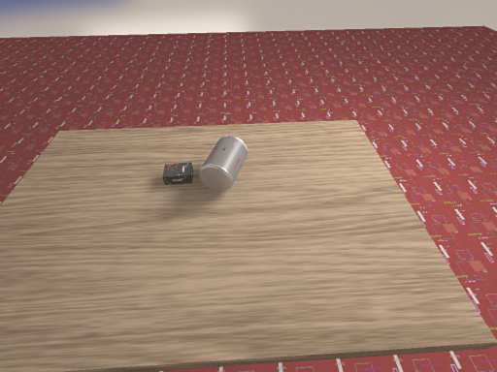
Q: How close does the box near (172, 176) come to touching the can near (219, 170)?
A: 1.0 inches.
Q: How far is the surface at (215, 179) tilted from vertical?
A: 0 degrees.
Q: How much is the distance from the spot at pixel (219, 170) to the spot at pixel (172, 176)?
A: 4.7 inches.
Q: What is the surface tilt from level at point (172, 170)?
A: 0 degrees.
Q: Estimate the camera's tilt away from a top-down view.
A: 44 degrees.
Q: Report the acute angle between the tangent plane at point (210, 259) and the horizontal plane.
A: 0 degrees.
